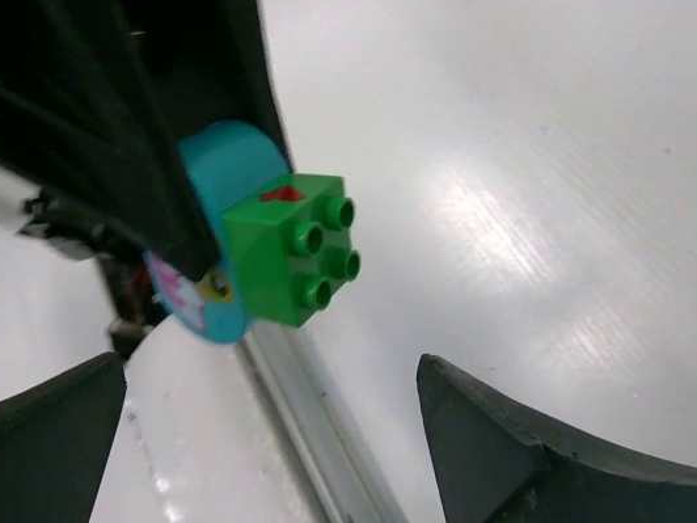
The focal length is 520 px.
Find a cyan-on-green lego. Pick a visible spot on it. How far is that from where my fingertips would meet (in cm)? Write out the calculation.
Where the fingertips would meet: at (268, 365), depth ≈ 14.9 cm
Cyan-on-green lego: at (287, 233), depth ≈ 12.4 cm
Forward = object depth - fingertip depth = 12.4 - 14.9 = -2.5 cm
Right of the fingertips ≈ 0.5 cm
Down from the fingertips ≈ -3.5 cm
Distance = √(forward² + right² + down²) = √((-2.5)² + 0.5² + (-3.5)²) = 4.3 cm
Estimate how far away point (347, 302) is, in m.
0.427
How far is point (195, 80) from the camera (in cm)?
15.7
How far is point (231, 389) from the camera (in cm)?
46.5
